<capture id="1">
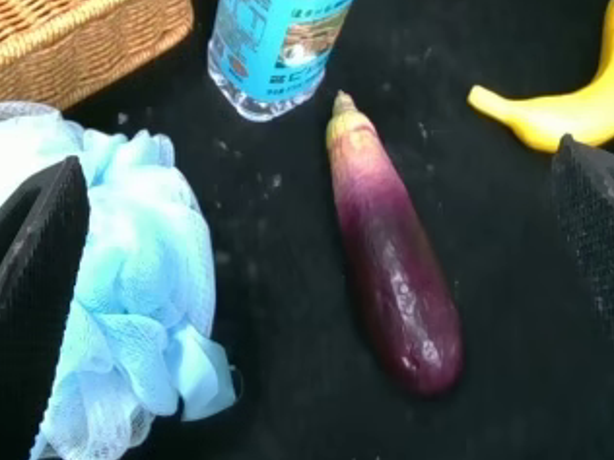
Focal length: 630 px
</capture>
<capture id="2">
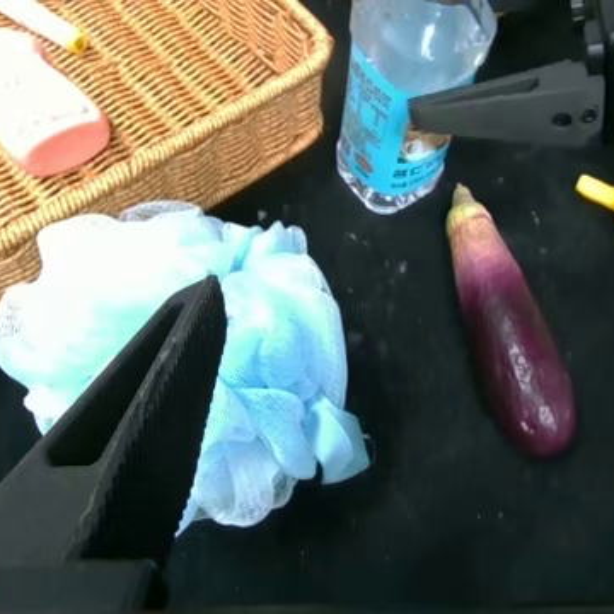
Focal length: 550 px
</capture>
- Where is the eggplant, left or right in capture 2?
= right
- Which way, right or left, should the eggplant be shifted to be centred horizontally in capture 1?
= left
